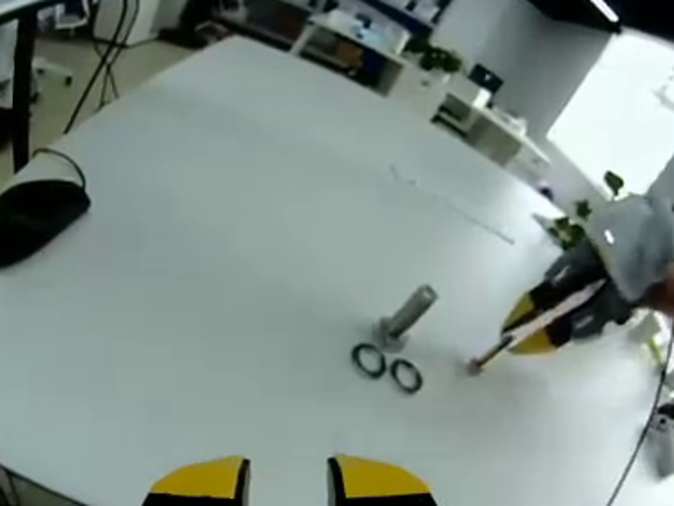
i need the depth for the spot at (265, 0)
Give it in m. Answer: 4.205m from the camera.
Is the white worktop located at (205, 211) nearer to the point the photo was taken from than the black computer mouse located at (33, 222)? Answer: no
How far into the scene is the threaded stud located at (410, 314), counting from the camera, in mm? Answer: Close to 321mm.
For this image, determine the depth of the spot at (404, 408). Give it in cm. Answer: It's roughly 29.9cm from the lens.
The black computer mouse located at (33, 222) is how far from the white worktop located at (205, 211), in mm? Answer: About 169mm apart.
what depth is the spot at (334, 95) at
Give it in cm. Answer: The camera is 89.4cm from the spot at (334, 95).
